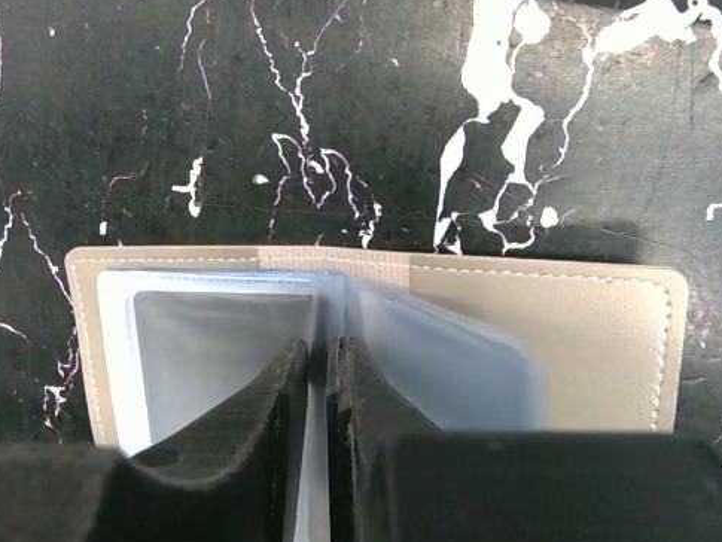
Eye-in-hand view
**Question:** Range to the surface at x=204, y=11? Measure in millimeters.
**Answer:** That's 143 mm.

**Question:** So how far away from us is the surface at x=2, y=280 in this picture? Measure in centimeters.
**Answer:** Roughly 17.7 cm from the viewpoint.

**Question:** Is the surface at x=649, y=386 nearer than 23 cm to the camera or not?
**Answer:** yes

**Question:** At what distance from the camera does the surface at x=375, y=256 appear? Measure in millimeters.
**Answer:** Maybe 149 mm.

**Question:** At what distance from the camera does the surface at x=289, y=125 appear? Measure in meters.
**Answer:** 0.146 m or so.

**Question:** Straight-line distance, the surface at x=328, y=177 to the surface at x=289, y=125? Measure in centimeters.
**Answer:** 1.6 cm or so.

